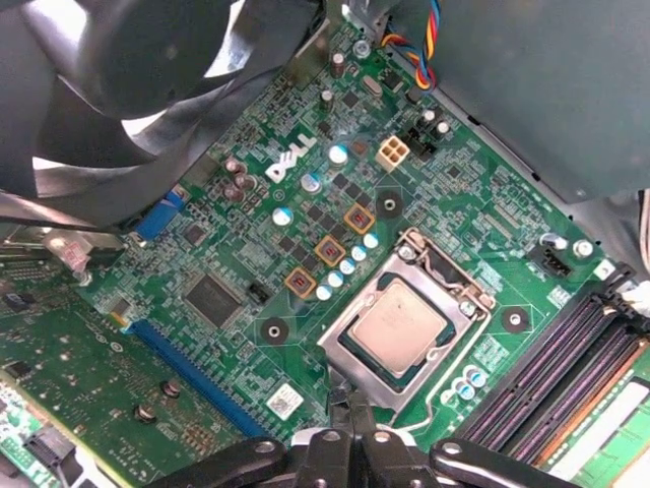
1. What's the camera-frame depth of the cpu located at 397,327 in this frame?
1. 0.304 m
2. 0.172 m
2
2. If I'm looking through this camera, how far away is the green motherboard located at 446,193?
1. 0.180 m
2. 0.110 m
1
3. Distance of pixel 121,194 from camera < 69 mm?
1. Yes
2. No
2
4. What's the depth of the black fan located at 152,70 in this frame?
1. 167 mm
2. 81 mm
2
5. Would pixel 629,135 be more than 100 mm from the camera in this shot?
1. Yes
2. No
1
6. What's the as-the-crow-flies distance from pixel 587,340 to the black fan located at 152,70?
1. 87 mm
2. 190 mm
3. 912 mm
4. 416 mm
2
